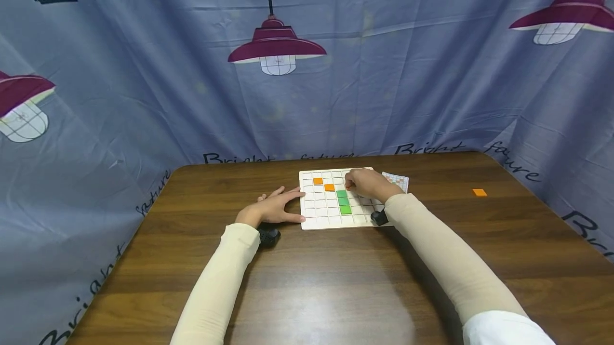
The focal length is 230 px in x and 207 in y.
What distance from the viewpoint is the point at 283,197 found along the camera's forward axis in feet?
1.779

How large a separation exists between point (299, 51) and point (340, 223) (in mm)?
434

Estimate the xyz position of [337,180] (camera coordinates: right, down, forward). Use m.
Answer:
(0.086, 0.027, 0.647)

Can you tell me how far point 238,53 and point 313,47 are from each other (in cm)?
15.8

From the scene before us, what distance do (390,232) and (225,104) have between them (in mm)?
523

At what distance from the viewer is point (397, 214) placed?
432 mm

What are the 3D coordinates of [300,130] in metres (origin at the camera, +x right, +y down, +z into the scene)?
(-0.018, -0.133, 0.645)

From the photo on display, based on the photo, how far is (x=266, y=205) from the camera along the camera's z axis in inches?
19.71

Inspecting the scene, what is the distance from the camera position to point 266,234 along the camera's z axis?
1.580 feet

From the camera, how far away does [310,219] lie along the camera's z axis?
55.1cm

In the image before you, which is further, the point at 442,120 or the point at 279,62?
the point at 442,120

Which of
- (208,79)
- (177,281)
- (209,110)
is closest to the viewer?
(177,281)

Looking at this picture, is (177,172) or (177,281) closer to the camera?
(177,281)

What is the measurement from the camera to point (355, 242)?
50.1 centimetres

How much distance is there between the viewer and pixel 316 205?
58.5 centimetres

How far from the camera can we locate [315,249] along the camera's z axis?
486 mm

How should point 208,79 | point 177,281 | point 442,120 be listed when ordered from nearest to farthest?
1. point 177,281
2. point 208,79
3. point 442,120

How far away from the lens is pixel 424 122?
2.191 feet

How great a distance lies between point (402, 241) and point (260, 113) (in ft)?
1.570

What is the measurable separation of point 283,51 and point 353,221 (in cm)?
44.6

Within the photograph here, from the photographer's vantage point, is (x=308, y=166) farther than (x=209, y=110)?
Yes

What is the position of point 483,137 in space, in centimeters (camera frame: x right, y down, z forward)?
(53.2, -11.7, 69.3)

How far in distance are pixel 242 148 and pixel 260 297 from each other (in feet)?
1.472
